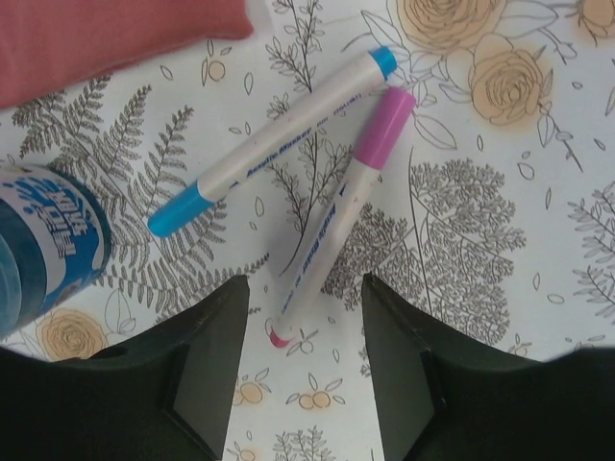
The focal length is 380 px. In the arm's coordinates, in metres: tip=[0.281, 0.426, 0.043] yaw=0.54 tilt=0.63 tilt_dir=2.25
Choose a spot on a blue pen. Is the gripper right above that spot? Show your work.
Blue pen: at (274, 139)
Where the gripper would land: (309, 265)
Gap right in the image ≈ -0.015 m
Gap up in the image ≈ 0.055 m
Image right, in the arm's axes = (cos(yaw), sin(yaw)) = (cos(0.54), sin(0.54)) = (0.858, 0.514)
Image up, in the arm's axes = (-sin(yaw), cos(yaw)) = (-0.514, 0.858)
Move = gap right · image right + gap up · image up = -0.015 · (0.858, 0.514) + 0.055 · (-0.514, 0.858) = (-0.041, 0.039) m
Target = tip + move = (0.281, 0.426) + (-0.041, 0.039) = (0.240, 0.465) m
Length of the move = √((-0.041)² + 0.039²) = 0.057 m
Lined up (within 0.02 m)? 0.057 ≥ 0.02, so no
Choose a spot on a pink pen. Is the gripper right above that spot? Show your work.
Pink pen: at (341, 216)
Where the gripper would land: (309, 265)
Gap right in the image ≈ 0.014 m
Gap up in the image ≈ 0.023 m
Image right, in the arm's axes = (cos(yaw), sin(yaw)) = (cos(0.54), sin(0.54)) = (0.858, 0.514)
Image up, in the arm's axes = (-sin(yaw), cos(yaw)) = (-0.514, 0.858)
Move = gap right · image right + gap up · image up = 0.014 · (0.858, 0.514) + 0.023 · (-0.514, 0.858) = (0.000, 0.027) m
Target = tip + move = (0.281, 0.426) + (0.000, 0.027) = (0.281, 0.453) m
Length of the move = √(0.000² + 0.027²) = 0.027 m
Lined up (within 0.02 m)? 0.027 ≥ 0.02, so no
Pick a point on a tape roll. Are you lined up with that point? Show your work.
Tape roll: at (43, 240)
Where the gripper would land: (309, 265)
Gap right in the image ≈ -0.096 m
Gap up in the image ≈ 0.018 m
Image right, in the arm's axes = (cos(yaw), sin(yaw)) = (cos(0.54), sin(0.54)) = (0.858, 0.514)
Image up, in the arm's axes = (-sin(yaw), cos(yaw)) = (-0.514, 0.858)
Move = gap right · image right + gap up · image up = -0.096 · (0.858, 0.514) + 0.018 · (-0.514, 0.858) = (-0.092, -0.034) m
Target = tip + move = (0.281, 0.426) + (-0.092, -0.034) = (0.189, 0.392) m
Length of the move = √((-0.092)² + (-0.034)²) = 0.098 m
Lined up (within 0.02 m)? 0.098 ≥ 0.02, so no
